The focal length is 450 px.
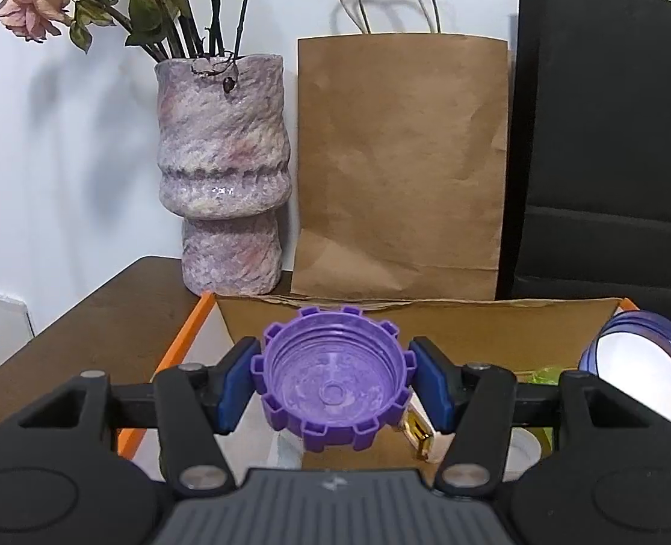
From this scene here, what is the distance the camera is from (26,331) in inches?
28.91

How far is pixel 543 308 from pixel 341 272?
206 millimetres

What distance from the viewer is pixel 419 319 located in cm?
32.7

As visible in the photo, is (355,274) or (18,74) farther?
(18,74)

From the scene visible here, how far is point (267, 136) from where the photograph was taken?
1.293 ft

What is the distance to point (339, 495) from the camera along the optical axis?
59 millimetres

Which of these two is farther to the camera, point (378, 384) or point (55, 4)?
point (55, 4)

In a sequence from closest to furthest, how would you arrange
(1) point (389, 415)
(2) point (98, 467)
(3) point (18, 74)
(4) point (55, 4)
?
(2) point (98, 467), (1) point (389, 415), (4) point (55, 4), (3) point (18, 74)

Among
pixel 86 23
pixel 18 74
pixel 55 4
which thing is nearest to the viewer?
pixel 55 4

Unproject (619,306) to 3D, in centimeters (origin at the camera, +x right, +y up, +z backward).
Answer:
(23.1, -3.2, -31.3)

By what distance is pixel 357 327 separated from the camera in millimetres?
157

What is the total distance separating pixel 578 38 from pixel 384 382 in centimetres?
32.2

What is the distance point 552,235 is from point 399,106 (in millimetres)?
180

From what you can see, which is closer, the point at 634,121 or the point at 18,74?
the point at 634,121

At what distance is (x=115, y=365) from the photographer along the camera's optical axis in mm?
346

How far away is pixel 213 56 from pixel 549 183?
306 mm

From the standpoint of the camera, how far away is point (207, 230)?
423 mm

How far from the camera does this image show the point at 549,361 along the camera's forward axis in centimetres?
34.1

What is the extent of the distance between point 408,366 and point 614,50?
329 mm

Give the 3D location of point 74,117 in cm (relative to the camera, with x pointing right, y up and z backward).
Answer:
(-37.0, 21.3, -53.1)

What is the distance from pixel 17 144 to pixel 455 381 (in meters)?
0.750

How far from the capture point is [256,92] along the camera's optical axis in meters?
0.370

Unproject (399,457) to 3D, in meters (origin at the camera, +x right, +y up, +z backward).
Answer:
(0.041, -0.120, -0.272)
